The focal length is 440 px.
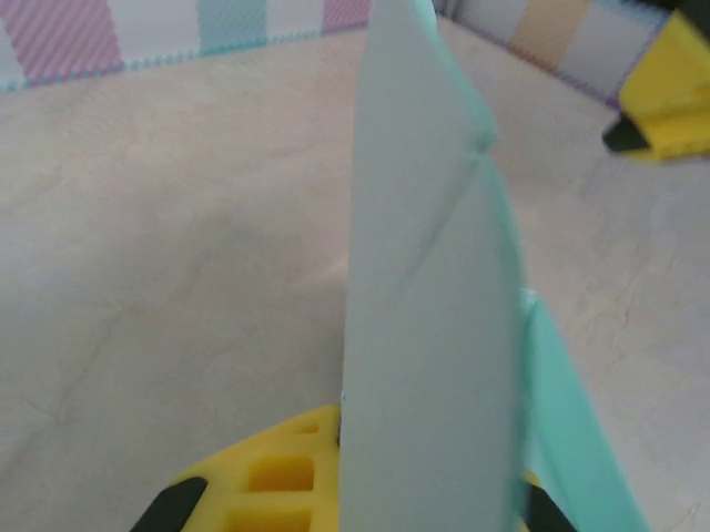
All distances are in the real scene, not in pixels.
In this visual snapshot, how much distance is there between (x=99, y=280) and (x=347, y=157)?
21.9 centimetres

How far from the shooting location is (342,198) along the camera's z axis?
0.34 meters

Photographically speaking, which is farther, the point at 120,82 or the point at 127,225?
the point at 120,82

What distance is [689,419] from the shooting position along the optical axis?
260 millimetres

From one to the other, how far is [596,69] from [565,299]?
45.4 cm

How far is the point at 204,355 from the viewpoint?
0.24 meters

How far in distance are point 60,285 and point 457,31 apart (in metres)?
0.61

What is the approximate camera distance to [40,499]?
0.18m

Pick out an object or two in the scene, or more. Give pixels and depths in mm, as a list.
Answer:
- card panel (433, 278): 54 mm

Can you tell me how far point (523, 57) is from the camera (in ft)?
2.18

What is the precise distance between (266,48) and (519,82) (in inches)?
12.37

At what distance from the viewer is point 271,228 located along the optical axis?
12.22 inches

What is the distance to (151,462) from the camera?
7.89 inches

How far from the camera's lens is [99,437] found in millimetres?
204

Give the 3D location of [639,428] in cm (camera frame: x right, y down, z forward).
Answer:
(16.9, 9.4, 25.1)

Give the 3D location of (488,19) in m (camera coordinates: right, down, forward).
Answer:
(0.220, -0.391, 0.680)

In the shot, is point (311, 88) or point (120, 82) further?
point (311, 88)

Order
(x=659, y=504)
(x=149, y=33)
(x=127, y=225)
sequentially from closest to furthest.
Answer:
1. (x=659, y=504)
2. (x=127, y=225)
3. (x=149, y=33)
